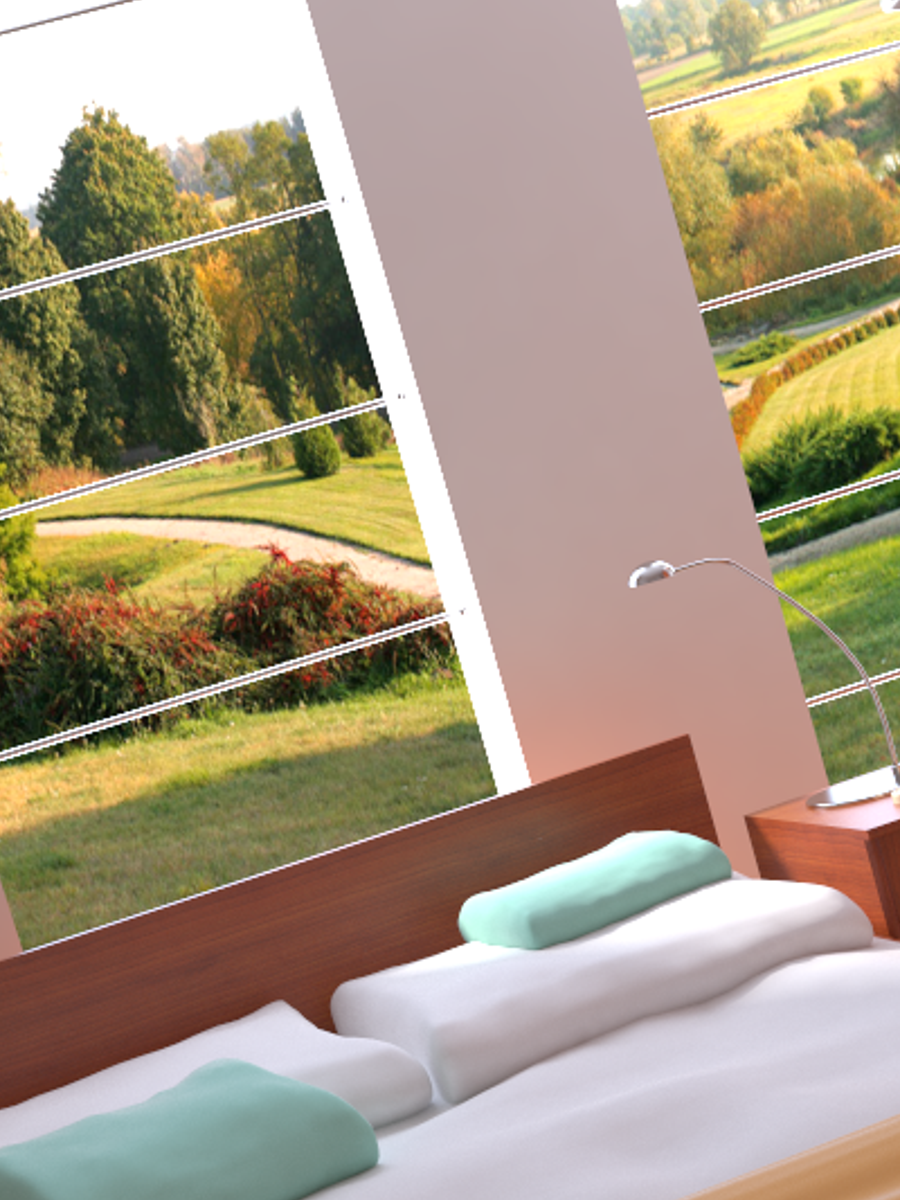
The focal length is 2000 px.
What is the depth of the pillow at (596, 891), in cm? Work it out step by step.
Opposite edges: (465, 941), (712, 842)
Real span ≈ 38.1 cm
Span in the image = sqrt((712 - 465)^2 + (941 - 842)^2) = 266 px
Depth = focal length * real span / span in the image = 2000 * 38.1 / 266 = 286.5 cm
